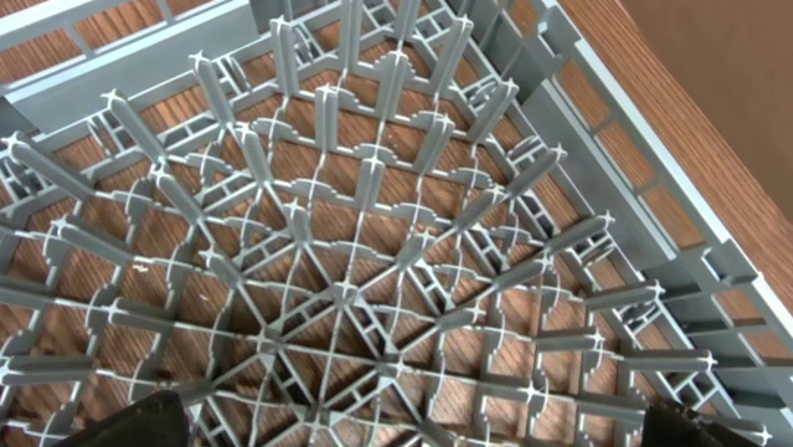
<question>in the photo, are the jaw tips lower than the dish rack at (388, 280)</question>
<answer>yes</answer>
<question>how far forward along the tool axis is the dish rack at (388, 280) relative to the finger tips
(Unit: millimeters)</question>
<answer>~234 millimeters</answer>
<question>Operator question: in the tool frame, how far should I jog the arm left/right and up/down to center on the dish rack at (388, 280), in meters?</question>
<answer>left by 0.021 meters, down by 0.101 meters</answer>
